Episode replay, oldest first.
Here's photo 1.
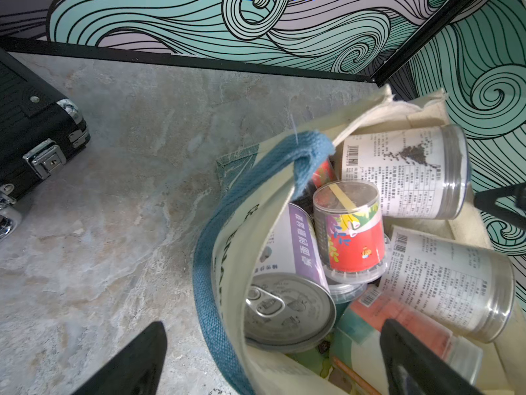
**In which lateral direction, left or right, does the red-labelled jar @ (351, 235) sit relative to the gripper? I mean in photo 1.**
right

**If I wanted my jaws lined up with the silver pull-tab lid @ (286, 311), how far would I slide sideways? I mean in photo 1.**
0.9 centimetres to the right

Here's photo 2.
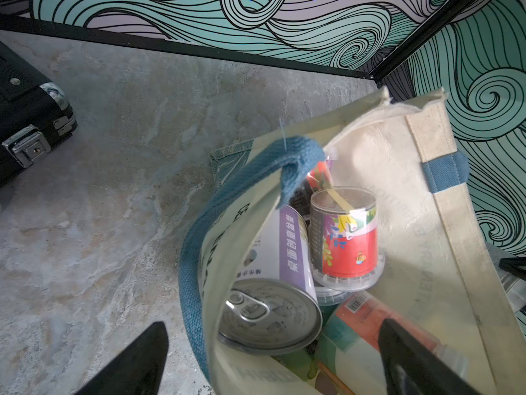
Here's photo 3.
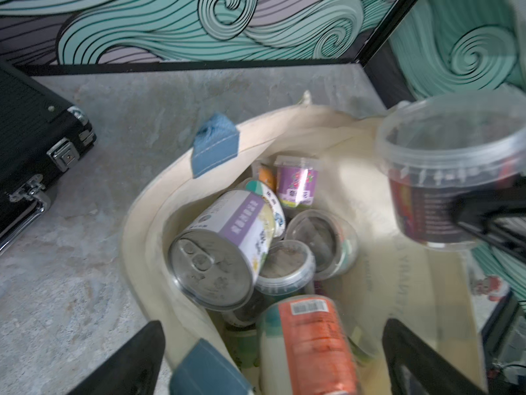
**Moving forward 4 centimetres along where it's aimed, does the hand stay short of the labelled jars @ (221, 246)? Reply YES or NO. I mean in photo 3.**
YES

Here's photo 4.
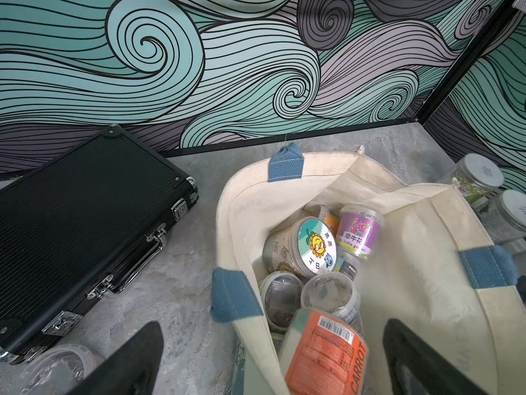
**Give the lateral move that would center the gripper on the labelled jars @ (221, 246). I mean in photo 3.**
4.1 centimetres to the left

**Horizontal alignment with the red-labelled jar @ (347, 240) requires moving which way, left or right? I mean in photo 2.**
right

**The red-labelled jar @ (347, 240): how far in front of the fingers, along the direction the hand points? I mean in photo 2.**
roughly 8.5 centimetres

